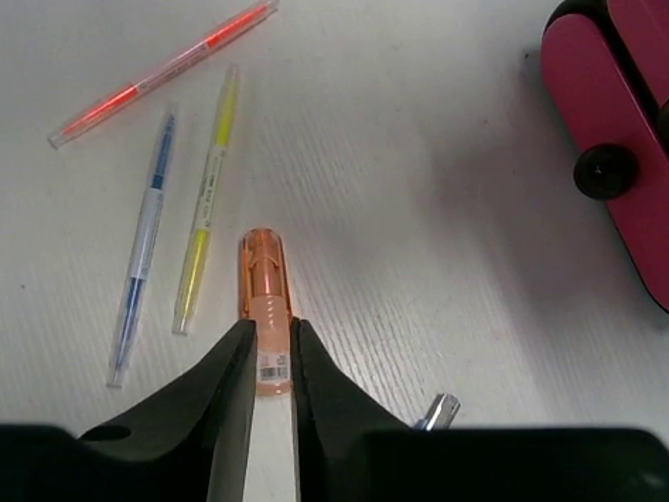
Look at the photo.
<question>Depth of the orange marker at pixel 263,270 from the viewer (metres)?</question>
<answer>roughly 0.282 metres</answer>
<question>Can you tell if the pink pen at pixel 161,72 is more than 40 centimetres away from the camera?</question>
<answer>no</answer>
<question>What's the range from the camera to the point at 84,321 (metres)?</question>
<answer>roughly 0.268 metres</answer>
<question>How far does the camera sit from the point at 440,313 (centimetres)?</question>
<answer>roughly 30.6 centimetres</answer>
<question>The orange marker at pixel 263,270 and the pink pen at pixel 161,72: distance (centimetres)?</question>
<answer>roughly 12.5 centimetres</answer>
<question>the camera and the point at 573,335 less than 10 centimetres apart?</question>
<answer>no</answer>
